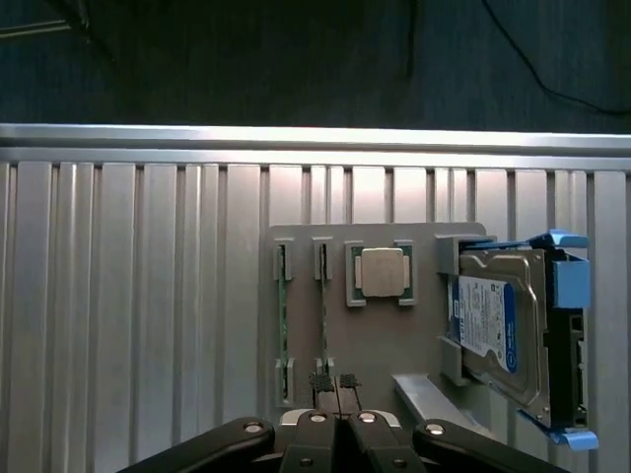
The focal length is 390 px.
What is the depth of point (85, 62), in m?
1.23
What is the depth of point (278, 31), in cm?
125.5
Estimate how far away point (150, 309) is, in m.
0.36
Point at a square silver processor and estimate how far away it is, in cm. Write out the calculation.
Location: (382, 270)
Edges: (356, 272), (408, 272)
Span in the image = 408 − 356 = 52 px
Real span ≈ 4.7 cm
Distance = focal length × real span / span in the image = 390 × 4.7 / 52 = 35.2 cm
